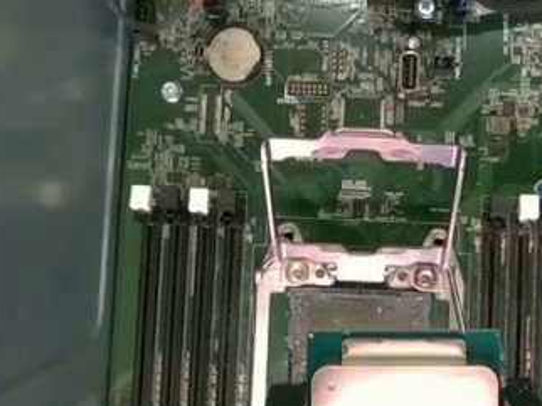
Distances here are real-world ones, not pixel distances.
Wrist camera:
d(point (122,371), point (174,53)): 4.7 in
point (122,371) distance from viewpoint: 10.2 in
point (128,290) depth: 10.1 in
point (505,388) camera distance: 5.8 in
